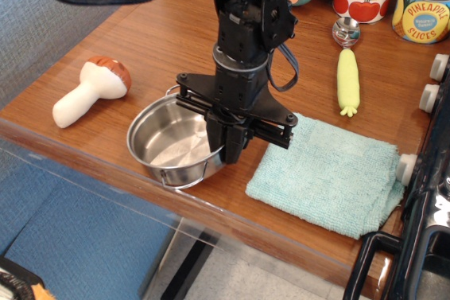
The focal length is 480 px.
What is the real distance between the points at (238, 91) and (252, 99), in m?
0.018
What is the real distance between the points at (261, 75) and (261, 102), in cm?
2.1
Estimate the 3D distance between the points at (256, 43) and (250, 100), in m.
0.056
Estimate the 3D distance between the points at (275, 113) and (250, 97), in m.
0.023
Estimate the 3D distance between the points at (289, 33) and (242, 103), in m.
0.062
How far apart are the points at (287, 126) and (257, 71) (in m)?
0.053
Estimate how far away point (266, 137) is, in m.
0.380
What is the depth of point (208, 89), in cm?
37.6
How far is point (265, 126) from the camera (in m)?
0.380
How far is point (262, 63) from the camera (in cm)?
33.6
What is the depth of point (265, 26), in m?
0.303
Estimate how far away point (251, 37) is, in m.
0.314
